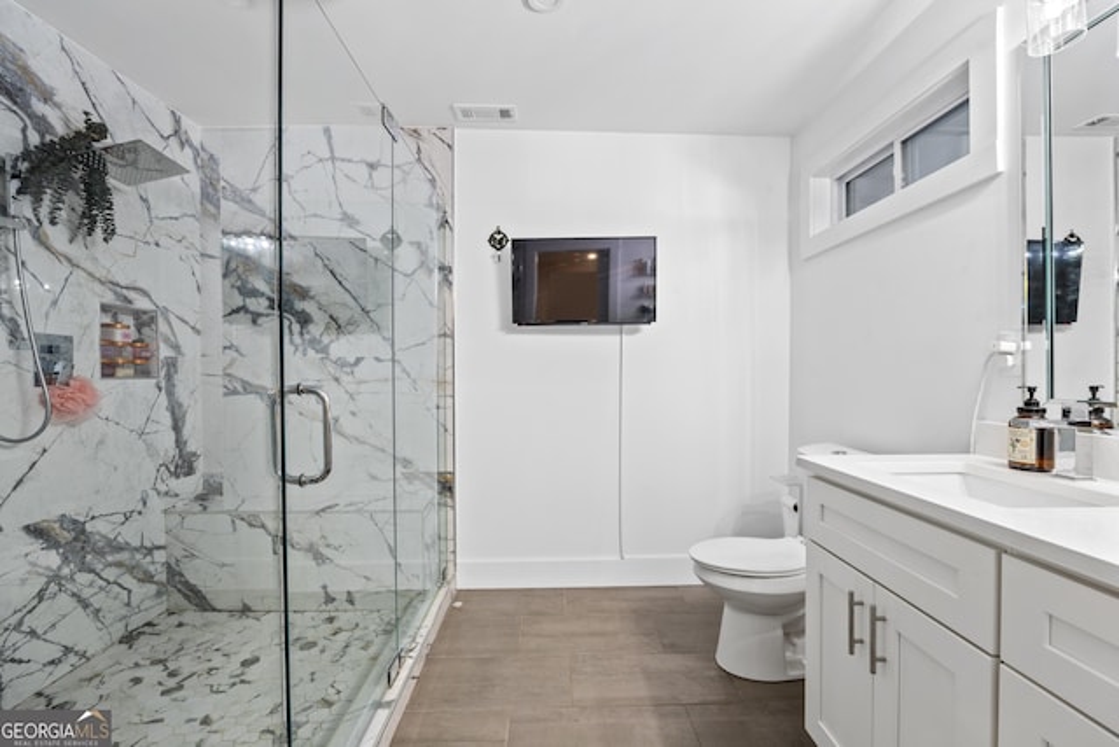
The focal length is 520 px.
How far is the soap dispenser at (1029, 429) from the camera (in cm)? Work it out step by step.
Edges: (1033, 385), (1031, 471)
True size ≈ 21.4 cm
Size in pixels = √((1033 - 1031)² + (471 - 385)²) = 86 px
Depth = focal length · true size / size in pixels = 520 · 21.4 / 86 = 129.4 cm
